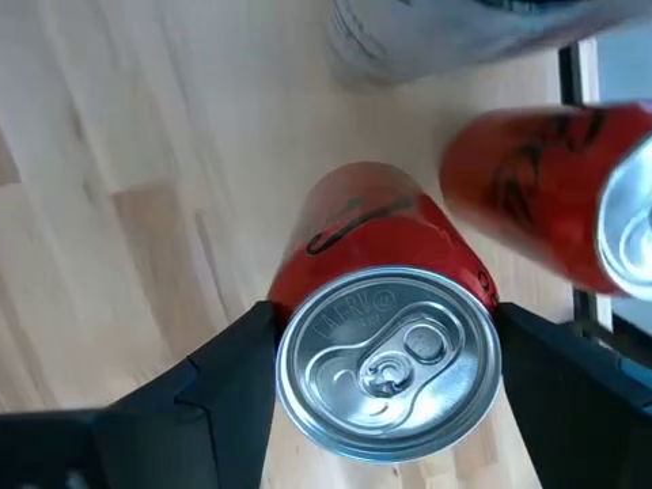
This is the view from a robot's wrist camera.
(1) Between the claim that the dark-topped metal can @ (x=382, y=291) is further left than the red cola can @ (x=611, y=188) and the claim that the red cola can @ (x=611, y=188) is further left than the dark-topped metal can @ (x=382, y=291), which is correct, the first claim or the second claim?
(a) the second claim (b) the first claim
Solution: b
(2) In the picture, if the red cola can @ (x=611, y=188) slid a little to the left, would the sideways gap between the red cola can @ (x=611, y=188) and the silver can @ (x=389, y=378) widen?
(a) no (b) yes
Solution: a
